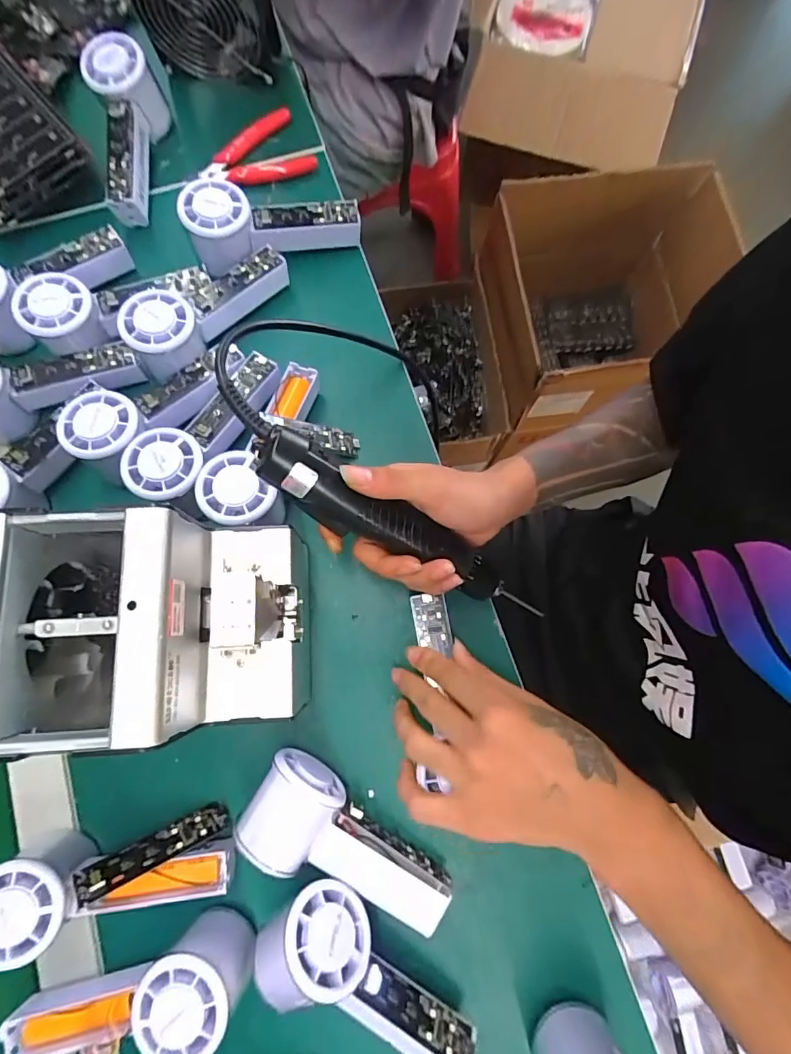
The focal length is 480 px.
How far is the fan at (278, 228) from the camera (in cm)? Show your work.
Edge pixels: (191, 241), (356, 205)
Physical span ≈ 14.8 cm
Apparent span = √((356 - 191)² + (241 - 205)²) = 169 px
Depth = focal length · physical span / apparent span = 480 · 14.8 / 169 = 42.0 cm
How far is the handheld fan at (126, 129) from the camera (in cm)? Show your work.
Edge pixels: (108, 31), (146, 226)
Physical span ≈ 18.6 cm
Apparent span = √((146 - 108)² + (226 - 31)²) = 199 px
Depth = focal length · physical span / apparent span = 480 · 18.6 / 199 = 44.9 cm
